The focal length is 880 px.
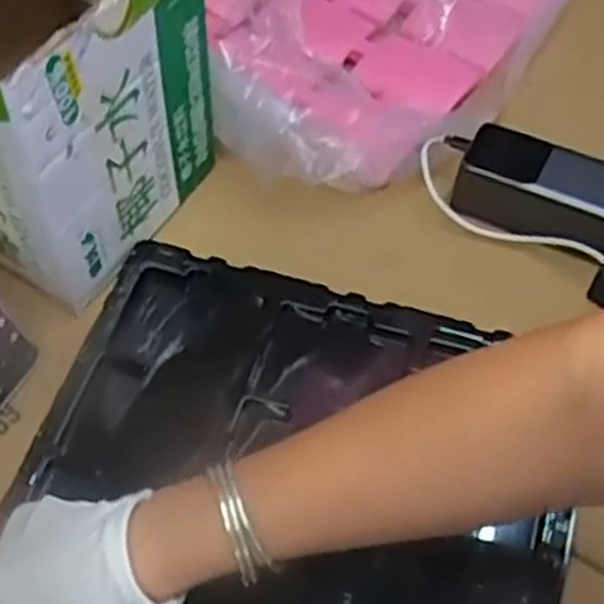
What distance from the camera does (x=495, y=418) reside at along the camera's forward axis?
404 mm

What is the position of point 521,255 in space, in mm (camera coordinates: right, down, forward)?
(165, -33, 688)

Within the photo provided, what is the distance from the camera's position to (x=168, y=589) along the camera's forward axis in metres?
0.43

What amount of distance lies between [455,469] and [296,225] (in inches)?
13.89

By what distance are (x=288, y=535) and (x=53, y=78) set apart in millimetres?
287

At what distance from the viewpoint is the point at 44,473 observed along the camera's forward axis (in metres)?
0.56

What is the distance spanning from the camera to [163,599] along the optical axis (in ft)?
1.40

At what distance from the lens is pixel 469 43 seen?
819 mm

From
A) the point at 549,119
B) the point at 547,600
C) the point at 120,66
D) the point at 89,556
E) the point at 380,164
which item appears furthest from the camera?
the point at 549,119

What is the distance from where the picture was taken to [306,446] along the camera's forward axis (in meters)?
0.42

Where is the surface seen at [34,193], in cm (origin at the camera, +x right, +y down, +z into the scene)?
(-16.4, -6.6, 53.9)

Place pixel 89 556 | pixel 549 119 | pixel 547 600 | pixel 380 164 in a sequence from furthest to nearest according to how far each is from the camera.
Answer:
pixel 549 119
pixel 380 164
pixel 547 600
pixel 89 556

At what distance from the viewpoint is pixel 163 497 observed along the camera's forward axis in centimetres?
45.2

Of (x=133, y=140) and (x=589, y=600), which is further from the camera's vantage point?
(x=133, y=140)

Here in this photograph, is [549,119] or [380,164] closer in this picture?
[380,164]

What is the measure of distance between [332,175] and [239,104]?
8.7cm

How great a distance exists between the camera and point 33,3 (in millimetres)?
645

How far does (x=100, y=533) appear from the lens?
17.31 inches

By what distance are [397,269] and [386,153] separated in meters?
0.09

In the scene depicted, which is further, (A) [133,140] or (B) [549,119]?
(B) [549,119]

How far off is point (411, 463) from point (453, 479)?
0.067 feet

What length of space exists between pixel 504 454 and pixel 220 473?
0.457 feet

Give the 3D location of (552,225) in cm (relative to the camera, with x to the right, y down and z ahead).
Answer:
(18.3, -5.5, 67.2)
